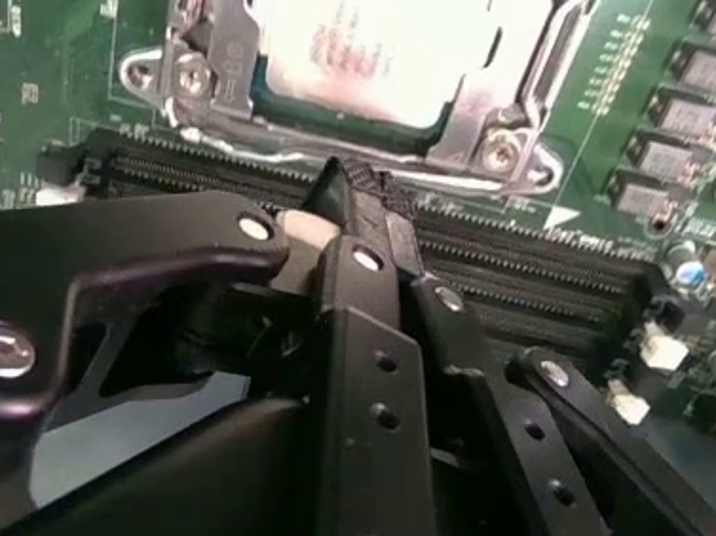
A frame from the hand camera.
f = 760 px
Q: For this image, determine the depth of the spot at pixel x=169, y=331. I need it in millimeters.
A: 105 mm.
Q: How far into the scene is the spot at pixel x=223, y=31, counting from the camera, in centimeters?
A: 15.3 cm.
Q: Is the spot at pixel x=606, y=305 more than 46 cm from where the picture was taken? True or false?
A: False.
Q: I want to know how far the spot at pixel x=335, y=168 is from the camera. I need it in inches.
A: 6.0 in.
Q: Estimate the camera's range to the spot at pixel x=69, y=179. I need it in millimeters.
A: 163 mm.
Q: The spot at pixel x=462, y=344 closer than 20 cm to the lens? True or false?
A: True.
